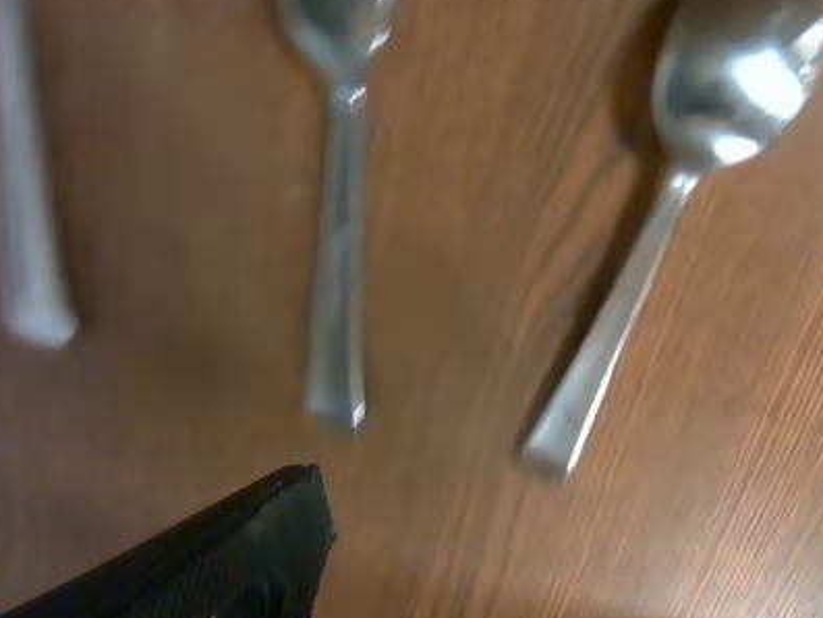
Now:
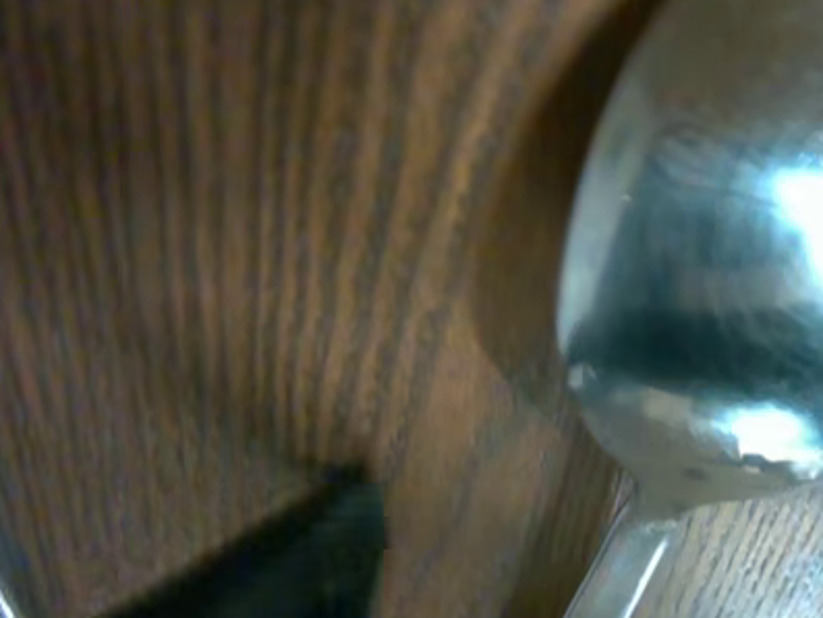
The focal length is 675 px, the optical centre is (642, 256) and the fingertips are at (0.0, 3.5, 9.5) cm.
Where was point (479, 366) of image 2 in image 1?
[607, 126]
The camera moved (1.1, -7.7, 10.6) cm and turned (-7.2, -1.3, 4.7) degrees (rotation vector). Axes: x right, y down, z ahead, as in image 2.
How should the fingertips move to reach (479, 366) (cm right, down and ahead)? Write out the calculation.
Same point in image 1: (607, 126)
Lens distortion: small
Without the rotation = (607, 126) rotated by (7.2, 1.3, -4.7) degrees = (607, 38)
Disparity in y = 38 - 366 = -328 px
Pixels from centre = 38 - 256 = -218 px
Depth = (focal length · move down - pixels from centre · move ahead) / disparity = (675 · (-7.7) - (-218) · 10.6) / (-328) = (-5197.5 - (-2310.8)) / (-328) = -2886.7 / (-328) = 8.8 cm
Right of the camera = (x - centre x) · depth / focal length = (479 - 642) · 8.8 / 675 = -2.1 cm
Down from the camera = (y - centre y) · depth / focal length = (366 - 256) · 8.8 / 675 = 1.4 cm
Offset = (right, down, depth) - fingertips = (-2.1, 1.4, 8.8) - (0.0, 3.5, 9.5) = (-2.1, -2.1, -0.7) cm
Would the fingertips close on that exact spot? no
